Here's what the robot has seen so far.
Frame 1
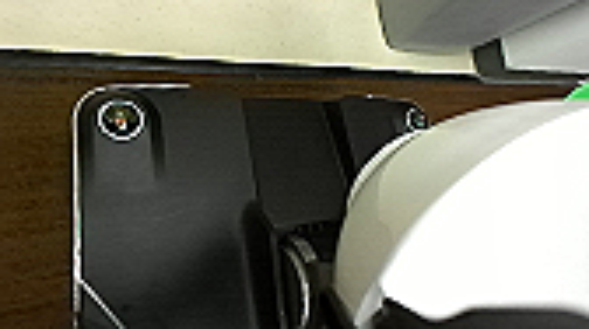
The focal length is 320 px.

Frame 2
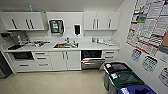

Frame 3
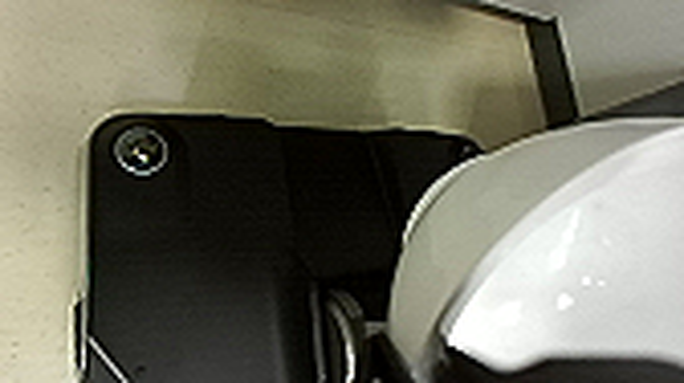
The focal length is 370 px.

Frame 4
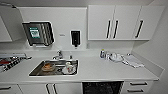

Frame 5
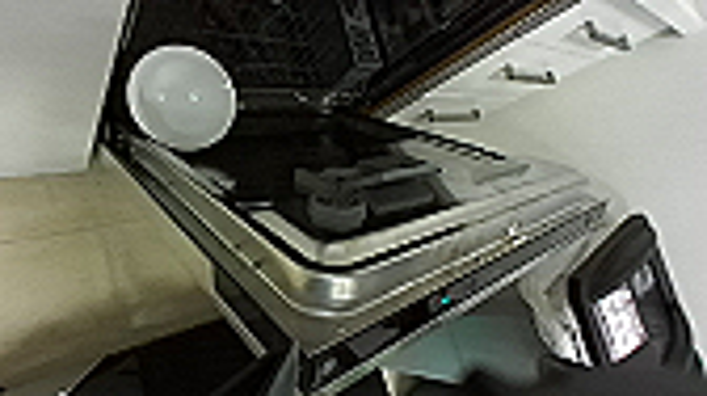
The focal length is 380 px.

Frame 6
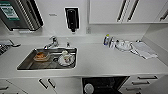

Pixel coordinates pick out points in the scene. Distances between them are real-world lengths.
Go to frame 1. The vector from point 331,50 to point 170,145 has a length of 0.61 metres.
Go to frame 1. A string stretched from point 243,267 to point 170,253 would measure 0.10 metres.
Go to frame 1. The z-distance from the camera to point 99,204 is 0.40 metres.
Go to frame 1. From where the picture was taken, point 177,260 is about 0.41 metres away.
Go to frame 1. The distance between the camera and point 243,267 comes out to 0.42 metres.
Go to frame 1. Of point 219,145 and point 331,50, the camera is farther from point 331,50.
